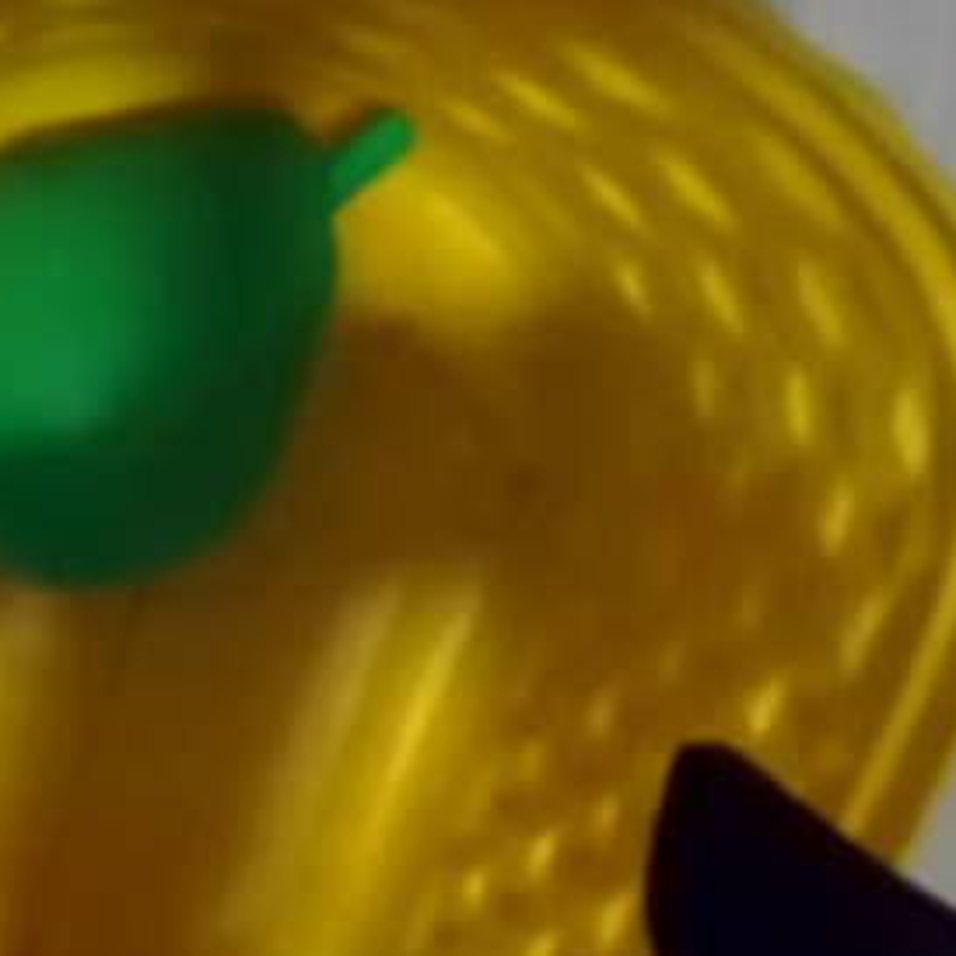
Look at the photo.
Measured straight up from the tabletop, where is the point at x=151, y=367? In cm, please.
4.3
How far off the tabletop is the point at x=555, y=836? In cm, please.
3.7
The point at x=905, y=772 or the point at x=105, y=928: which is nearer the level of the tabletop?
point at x=105, y=928
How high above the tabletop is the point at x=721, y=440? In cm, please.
4.0
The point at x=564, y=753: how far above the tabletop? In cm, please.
3.0
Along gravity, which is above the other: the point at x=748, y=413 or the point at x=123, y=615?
point at x=748, y=413
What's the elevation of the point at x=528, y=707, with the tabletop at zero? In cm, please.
1.5
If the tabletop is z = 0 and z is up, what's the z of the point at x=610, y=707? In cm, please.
3.4
